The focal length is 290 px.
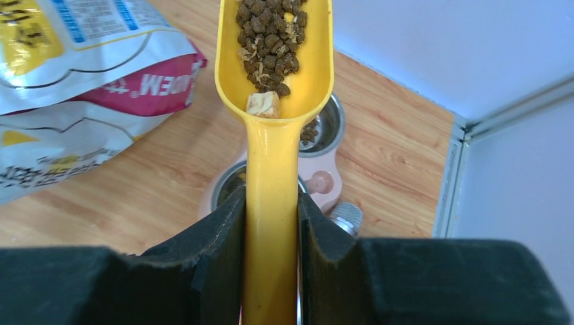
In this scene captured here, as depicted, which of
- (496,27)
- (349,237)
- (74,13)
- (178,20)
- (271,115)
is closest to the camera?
(349,237)

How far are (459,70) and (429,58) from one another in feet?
0.19

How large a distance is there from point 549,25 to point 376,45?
0.789 feet

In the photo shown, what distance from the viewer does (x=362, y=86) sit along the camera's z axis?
54.5 cm

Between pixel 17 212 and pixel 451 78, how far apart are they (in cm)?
69.4

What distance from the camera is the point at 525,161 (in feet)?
1.57

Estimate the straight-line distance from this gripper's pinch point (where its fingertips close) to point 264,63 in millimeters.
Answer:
71

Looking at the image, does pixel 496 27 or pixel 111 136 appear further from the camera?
pixel 496 27

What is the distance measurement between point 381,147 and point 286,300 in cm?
45.0

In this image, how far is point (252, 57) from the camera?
158mm

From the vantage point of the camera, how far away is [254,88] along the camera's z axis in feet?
0.54

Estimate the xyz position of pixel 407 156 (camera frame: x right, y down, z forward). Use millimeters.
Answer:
(223, -7, 524)

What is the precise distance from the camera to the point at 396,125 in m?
0.54

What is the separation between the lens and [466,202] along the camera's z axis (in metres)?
0.56

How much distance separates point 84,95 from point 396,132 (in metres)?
0.48

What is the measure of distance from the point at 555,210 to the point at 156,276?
1.760 feet

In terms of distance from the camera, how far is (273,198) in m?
0.12

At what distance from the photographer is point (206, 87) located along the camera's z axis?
18.21 inches

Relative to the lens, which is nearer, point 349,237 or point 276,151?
point 349,237

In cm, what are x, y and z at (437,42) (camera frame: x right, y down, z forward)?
(25.8, -19.8, 48.4)

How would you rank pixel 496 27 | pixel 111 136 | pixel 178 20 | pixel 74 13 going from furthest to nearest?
pixel 178 20 > pixel 496 27 > pixel 111 136 > pixel 74 13

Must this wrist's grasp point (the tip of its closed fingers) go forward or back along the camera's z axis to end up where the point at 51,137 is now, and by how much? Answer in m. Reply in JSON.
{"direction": "forward", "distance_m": 0.086}

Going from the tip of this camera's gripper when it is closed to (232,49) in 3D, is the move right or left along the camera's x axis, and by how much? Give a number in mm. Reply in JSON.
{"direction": "left", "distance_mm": 21}

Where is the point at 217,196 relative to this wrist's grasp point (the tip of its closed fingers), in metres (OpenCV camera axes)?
(-0.078, 0.026, 0.219)

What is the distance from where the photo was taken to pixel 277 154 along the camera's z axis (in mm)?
123

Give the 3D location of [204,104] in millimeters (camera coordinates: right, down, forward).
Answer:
(-125, -88, 453)

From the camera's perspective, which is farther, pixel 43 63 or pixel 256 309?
pixel 43 63
